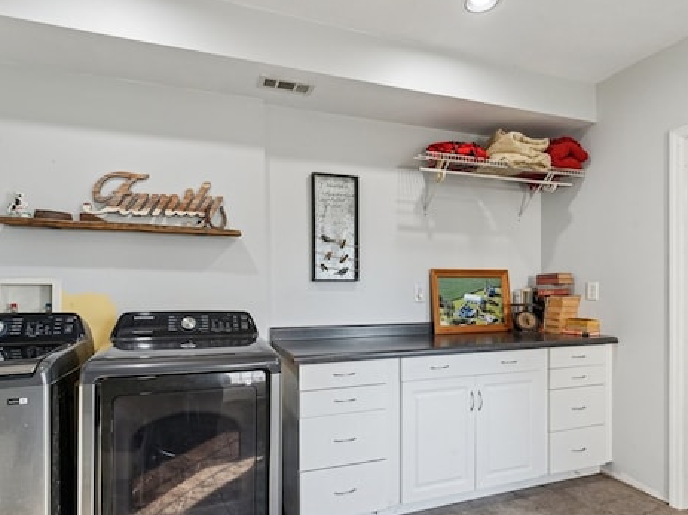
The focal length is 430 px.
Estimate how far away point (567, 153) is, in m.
2.824
